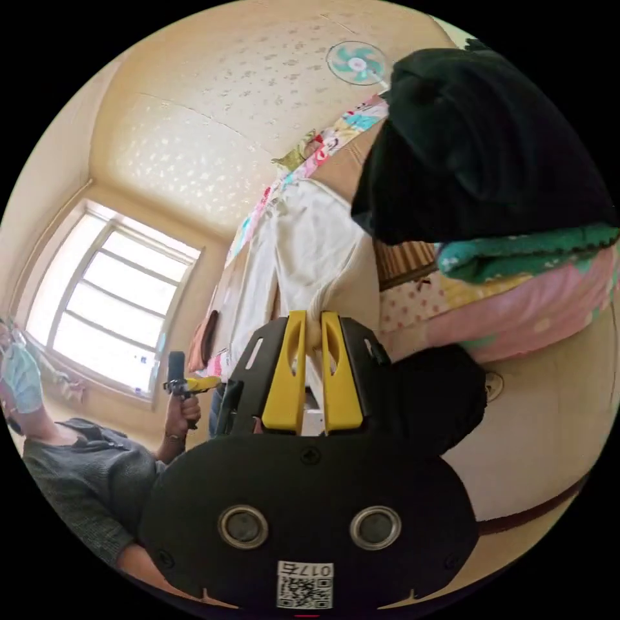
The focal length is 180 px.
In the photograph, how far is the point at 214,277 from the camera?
1.84 metres

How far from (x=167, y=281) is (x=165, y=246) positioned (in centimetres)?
44.0

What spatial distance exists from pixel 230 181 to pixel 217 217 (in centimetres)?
49.2

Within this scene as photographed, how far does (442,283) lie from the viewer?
189 millimetres

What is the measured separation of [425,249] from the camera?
0.22 meters

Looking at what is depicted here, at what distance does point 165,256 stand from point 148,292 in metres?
0.49

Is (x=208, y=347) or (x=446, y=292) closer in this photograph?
(x=446, y=292)

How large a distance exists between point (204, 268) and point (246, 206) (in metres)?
0.82

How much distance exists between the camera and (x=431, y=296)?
19.6 cm

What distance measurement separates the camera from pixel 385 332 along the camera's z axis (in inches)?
9.20

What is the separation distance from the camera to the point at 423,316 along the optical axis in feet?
0.65

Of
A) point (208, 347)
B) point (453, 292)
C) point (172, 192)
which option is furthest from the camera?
point (172, 192)

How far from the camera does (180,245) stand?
166.5 cm

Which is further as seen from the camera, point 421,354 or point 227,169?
point 227,169

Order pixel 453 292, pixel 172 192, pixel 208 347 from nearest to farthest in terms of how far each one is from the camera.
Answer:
pixel 453 292
pixel 208 347
pixel 172 192

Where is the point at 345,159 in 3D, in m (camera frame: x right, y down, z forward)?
(0.129, -0.586, 0.518)

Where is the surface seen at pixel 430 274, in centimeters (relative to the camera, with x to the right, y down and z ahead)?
(15.7, -5.5, 20.4)

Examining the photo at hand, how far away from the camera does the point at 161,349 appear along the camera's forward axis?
1.34m

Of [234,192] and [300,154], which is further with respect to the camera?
[234,192]

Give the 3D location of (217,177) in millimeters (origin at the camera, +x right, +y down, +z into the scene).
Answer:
(-864, -1291, 1247)

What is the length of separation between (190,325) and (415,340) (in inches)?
75.12

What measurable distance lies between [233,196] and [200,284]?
0.98 metres

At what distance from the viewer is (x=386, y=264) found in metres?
0.26
